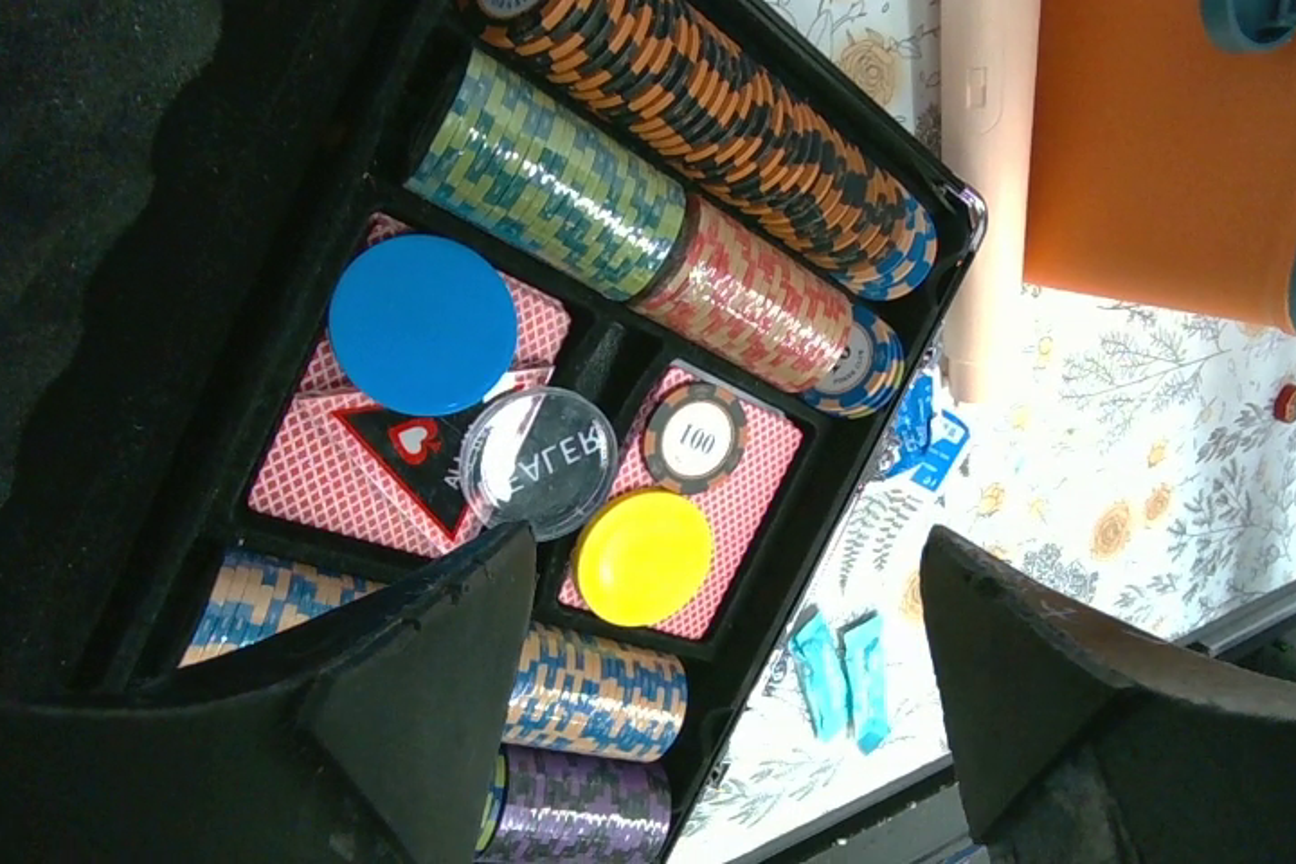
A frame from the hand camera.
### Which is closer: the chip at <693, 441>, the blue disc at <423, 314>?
The blue disc is closest.

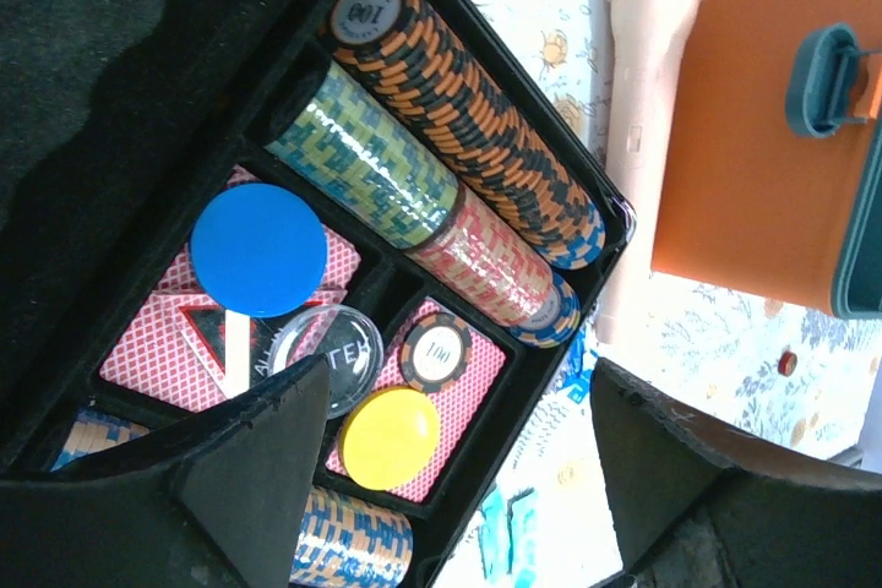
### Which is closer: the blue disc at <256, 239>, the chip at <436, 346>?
The blue disc is closest.

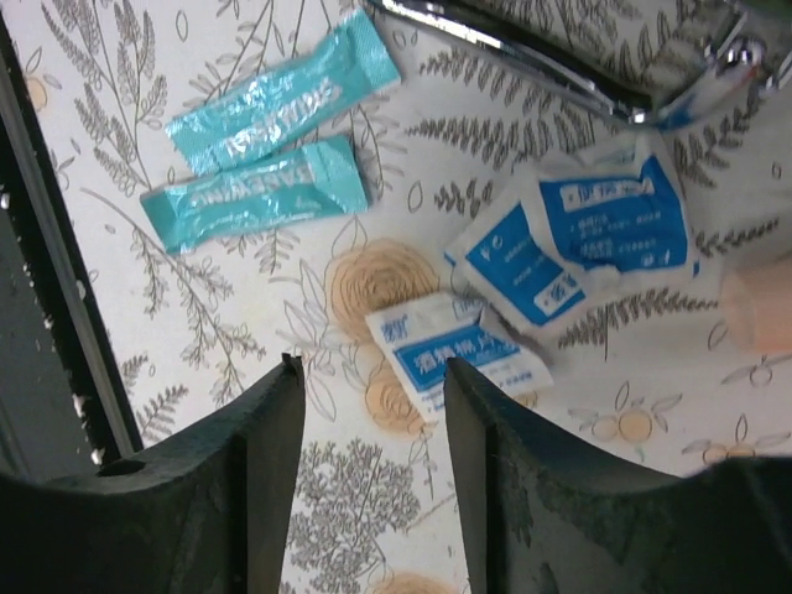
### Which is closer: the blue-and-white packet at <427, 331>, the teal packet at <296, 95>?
The teal packet is closest.

